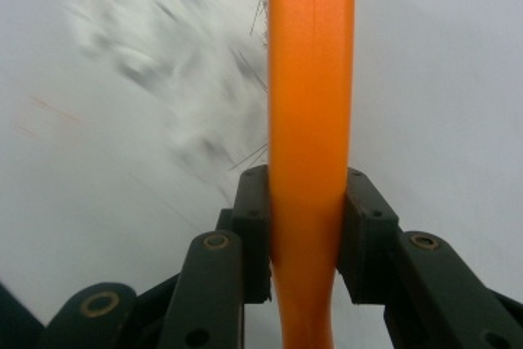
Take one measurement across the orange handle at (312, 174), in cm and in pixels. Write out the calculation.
True size ~ 2.1 cm
Edge pixels: (270, 174), (346, 174)
Apparent size = 346 - 270 = 76 px
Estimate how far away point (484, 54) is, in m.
0.188
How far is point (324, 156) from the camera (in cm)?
8.3
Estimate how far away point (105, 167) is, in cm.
20.8
